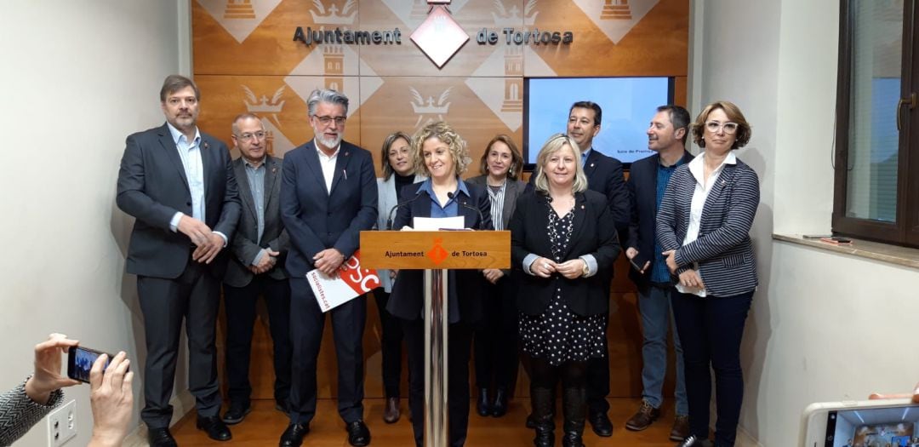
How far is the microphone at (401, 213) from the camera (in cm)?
286.0
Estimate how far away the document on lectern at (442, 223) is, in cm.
226.8
